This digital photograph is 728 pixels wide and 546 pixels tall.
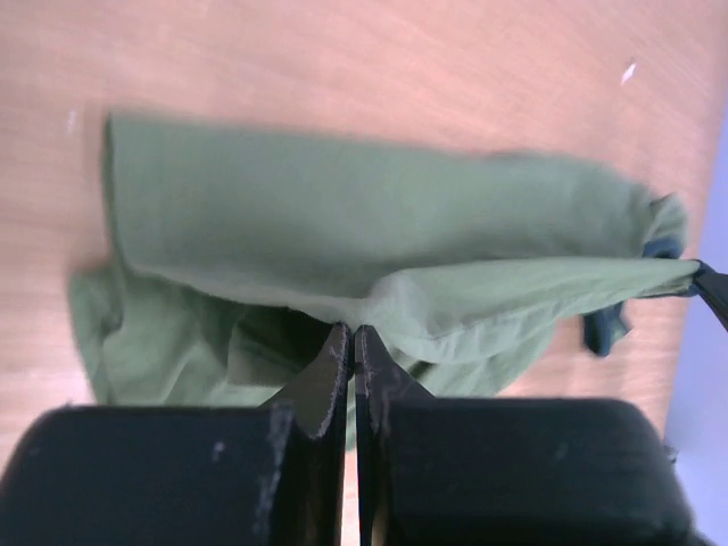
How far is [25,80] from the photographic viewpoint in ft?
0.657

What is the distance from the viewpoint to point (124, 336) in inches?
8.95

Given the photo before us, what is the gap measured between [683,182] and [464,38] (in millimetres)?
462

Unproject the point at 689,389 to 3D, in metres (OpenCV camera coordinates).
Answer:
(0.526, 0.185, 0.714)

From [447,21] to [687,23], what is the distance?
44.2 cm

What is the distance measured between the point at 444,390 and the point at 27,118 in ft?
1.014

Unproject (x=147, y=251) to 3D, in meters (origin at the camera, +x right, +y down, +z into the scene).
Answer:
(-0.116, -0.013, 0.236)

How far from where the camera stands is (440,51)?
0.339m

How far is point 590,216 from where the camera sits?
44.0 cm

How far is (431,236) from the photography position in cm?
35.0

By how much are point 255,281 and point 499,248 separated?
22.1 centimetres

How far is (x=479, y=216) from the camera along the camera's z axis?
0.376 meters

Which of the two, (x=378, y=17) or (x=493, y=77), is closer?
(x=378, y=17)

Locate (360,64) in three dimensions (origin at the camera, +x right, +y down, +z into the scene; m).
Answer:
(-0.003, -0.142, 0.300)

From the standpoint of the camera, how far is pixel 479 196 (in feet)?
1.233

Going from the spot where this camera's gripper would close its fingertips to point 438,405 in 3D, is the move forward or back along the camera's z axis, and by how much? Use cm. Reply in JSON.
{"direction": "back", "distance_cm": 11.5}

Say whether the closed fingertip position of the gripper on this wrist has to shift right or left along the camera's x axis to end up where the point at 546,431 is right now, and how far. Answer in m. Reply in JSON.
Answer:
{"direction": "right", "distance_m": 0.017}

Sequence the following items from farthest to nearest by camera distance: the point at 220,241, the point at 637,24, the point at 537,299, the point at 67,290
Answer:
the point at 637,24
the point at 537,299
the point at 220,241
the point at 67,290

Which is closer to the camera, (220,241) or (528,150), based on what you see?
(220,241)

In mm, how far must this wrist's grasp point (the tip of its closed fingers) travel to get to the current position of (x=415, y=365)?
172

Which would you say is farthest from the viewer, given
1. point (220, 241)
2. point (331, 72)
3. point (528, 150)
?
point (528, 150)

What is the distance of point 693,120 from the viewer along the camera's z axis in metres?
0.618

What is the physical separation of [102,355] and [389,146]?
0.223 meters

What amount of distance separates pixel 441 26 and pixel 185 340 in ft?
0.947

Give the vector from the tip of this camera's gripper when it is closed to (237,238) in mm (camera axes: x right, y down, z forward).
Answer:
(-72, -40, 114)

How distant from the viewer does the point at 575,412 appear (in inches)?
1.33

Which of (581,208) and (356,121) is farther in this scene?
(581,208)
